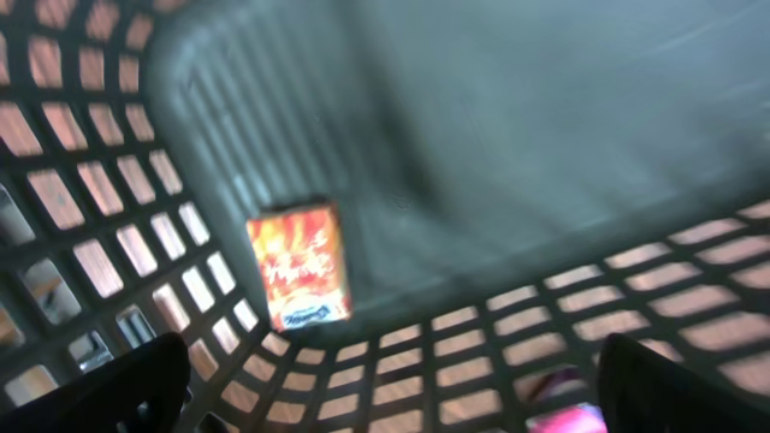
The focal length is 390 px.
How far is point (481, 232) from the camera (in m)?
0.252
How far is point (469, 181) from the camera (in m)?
0.246
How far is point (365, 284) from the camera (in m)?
0.265
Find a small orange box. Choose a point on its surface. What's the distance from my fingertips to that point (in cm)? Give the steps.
Where the fingertips would meet: pixel (382, 355), depth ≈ 9.5 cm
Small orange box: pixel (295, 239), depth ≈ 23.7 cm
Forward = object depth - fingertip depth = 23.7 - 9.5 = 14.2 cm
Right of the fingertips ≈ -5.4 cm
Down from the fingertips ≈ -2.0 cm
Straight-line distance = √(forward² + right² + down²) = √(14.2² + (-5.4)² + (-2.0)²) = 15.3 cm
